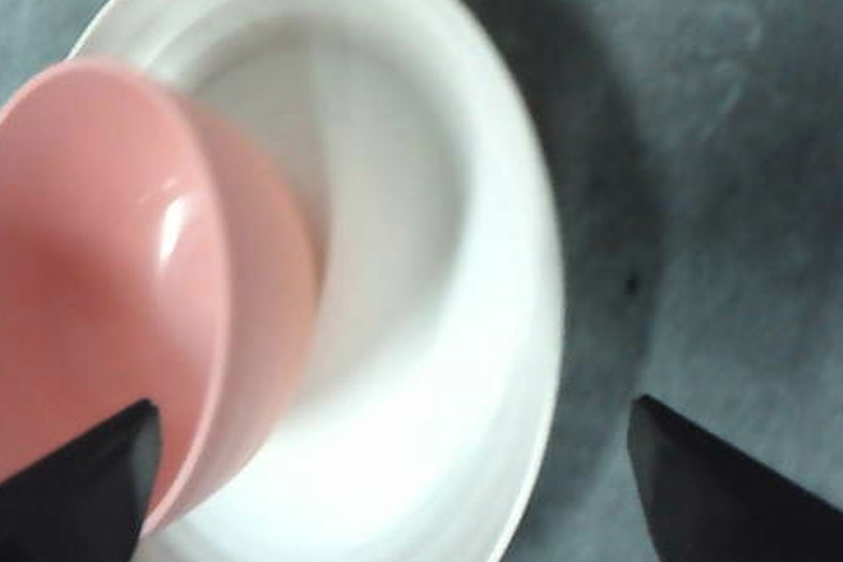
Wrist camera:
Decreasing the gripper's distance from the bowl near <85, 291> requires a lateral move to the left.
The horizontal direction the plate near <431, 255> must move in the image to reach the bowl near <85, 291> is left.
